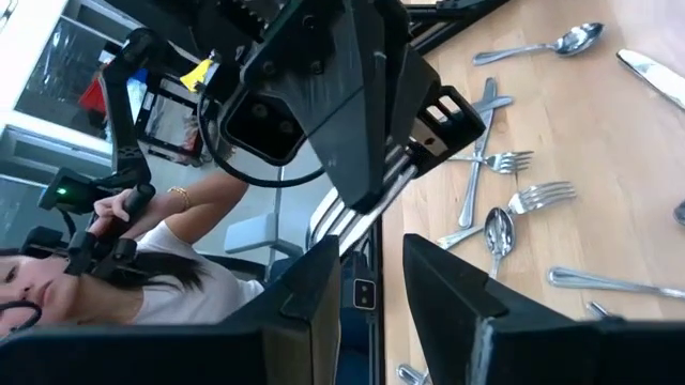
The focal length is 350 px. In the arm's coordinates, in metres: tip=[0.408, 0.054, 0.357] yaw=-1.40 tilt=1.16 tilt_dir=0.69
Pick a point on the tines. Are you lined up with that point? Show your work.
Tines: at (395, 186)
Going straight down, the gripper lands at: (651, 351)
Offset right in the image ≈ 0.010 m (as if seen from straight overhead; perspective puts the point's pixel left of the landing spot)
Offset up in the image ≈ 0.019 m
Image right, in the arm's axes = (cos(yaw), sin(yaw)) = (cos(-1.40), sin(-1.40)) = (0.170, -0.985)
Image up, in the arm's axes = (-sin(yaw), cos(yaw)) = (0.985, 0.170)
Move = offset right × image right + offset up × image up = 0.010 × (0.170, -0.985) + 0.019 × (0.985, 0.170) = (0.020, -0.007) m
New position = tip + move = (0.408, 0.054) + (0.020, -0.007) = (0.428, 0.047) m
Distance to move = √(0.020² + (-0.007)²) = 0.021 m
Lined up (within 0.02 m)? 0.021 ≥ 0.02, so no
